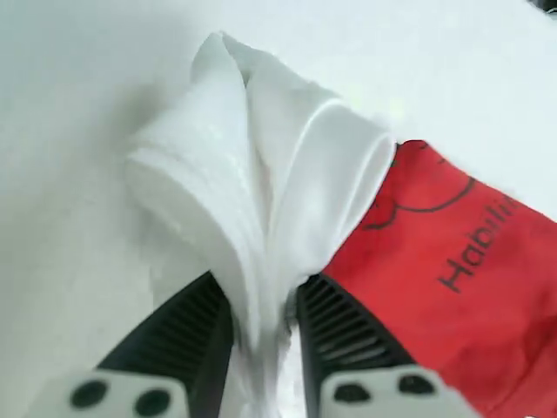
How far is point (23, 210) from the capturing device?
0.25 metres

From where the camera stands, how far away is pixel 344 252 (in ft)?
0.78

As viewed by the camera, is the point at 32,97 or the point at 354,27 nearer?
the point at 32,97

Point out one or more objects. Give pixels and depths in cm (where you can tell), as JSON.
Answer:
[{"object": "red fabric shirt", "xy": [435, 262], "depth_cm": 23.9}, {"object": "white fabric shirt", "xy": [262, 174]}, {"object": "tabletop", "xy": [70, 87], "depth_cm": 25.3}]

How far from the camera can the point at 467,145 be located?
307mm

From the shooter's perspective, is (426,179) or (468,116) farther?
(468,116)

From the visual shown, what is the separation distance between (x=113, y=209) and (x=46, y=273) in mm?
56

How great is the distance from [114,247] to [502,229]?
249 millimetres

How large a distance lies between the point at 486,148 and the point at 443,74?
2.65 inches

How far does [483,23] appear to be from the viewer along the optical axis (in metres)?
0.31

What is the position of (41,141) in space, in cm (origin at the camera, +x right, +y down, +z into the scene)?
(-15.5, -4.3, 24.9)

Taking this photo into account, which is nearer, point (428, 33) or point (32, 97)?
point (32, 97)

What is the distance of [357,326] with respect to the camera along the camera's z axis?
0.10 metres

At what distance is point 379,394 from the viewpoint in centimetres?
7.2

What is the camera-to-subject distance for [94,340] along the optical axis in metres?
0.25

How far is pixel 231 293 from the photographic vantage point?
0.12 metres

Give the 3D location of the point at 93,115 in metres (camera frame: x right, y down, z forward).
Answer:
(-0.125, -0.061, 0.256)

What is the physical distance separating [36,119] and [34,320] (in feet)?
0.41
